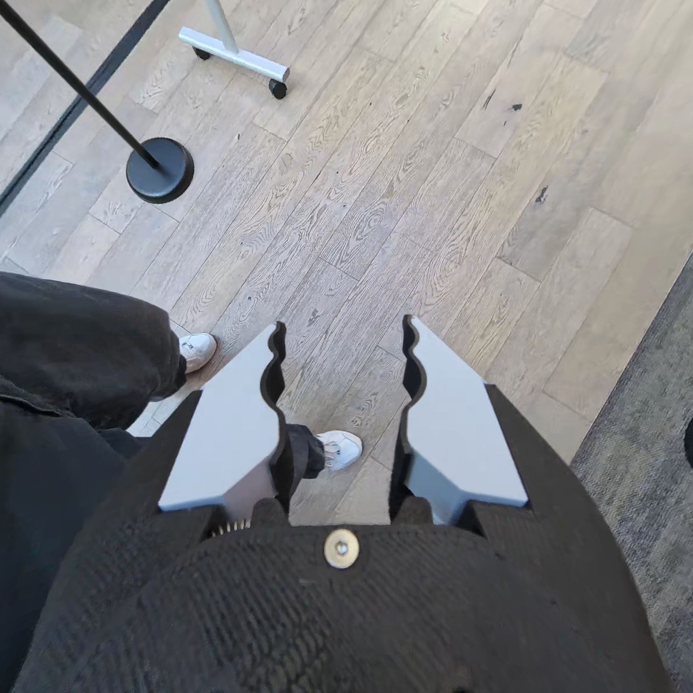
How far away from the viewer does the spot at (395, 343) sit? Use a full sentence. The scene depth at the spot at (395, 343) is 939 millimeters.
Camera distance of the spot at (617, 125)? Use a full sentence. In camera coordinates, the spot at (617, 125) has a depth of 964 millimeters.
Now find how far the spot at (361, 243) is from the spot at (478, 113). Use a full sentence. In the real scene, the spot at (478, 113) and the spot at (361, 243) are separated by 610 millimeters, point to point.
If you measured straight from the spot at (666, 151) to the spot at (596, 383) with a ruler, what would you get? Use a full sentence. The spot at (666, 151) and the spot at (596, 383) are 797 millimeters apart.
Tell me how far into the scene the spot at (666, 151) sits, measured from the camera. Use a full sentence. Looking through the camera, the spot at (666, 151) is about 944 millimeters away.
From the spot at (496, 312), how far is the spot at (395, 343)? Use a full sentence. distance from the spot at (496, 312) to the spot at (395, 343) is roughly 333 millimeters
the depth at the spot at (478, 113)? Use a full sentence. The distance between the lens and the spot at (478, 113) is 1004 millimeters.
How far away from the viewer does the spot at (496, 312) sit? Use a full sentence. Along the camera's viewing axis, the spot at (496, 312) is 926 millimeters out.
